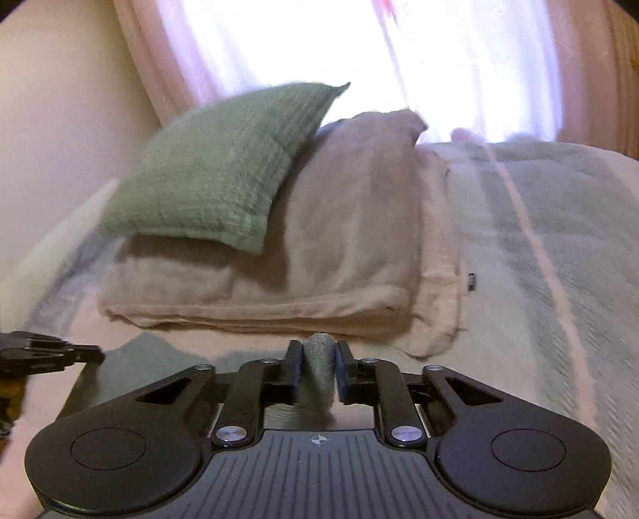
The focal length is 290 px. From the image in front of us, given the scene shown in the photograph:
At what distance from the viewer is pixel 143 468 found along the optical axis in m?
0.041

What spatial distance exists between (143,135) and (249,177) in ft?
5.077

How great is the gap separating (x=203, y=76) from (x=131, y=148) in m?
0.566

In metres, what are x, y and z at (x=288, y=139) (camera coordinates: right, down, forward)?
(-0.033, -0.186, 0.380)

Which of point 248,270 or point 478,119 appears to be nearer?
point 248,270

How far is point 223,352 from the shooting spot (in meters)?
0.404

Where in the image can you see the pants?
[320, 375]

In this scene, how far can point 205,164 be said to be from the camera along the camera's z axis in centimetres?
36.9

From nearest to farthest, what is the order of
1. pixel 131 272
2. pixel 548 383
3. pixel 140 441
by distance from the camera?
pixel 140 441
pixel 548 383
pixel 131 272

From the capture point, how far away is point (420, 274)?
31.4cm

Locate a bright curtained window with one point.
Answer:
[439,60]

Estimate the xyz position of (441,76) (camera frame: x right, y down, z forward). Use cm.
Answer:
(49.2, -76.1, 87.8)

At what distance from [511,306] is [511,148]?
519mm

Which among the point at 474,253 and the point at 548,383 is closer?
the point at 548,383

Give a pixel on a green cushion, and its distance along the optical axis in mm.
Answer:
(216,168), 360 mm

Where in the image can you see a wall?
(60, 100)

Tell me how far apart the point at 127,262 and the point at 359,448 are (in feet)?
1.892

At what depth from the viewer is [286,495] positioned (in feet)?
0.134

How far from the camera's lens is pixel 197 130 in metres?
0.418

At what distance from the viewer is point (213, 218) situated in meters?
0.336

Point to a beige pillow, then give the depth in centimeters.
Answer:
(340, 248), 34.1 centimeters

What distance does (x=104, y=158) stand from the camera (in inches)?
47.49
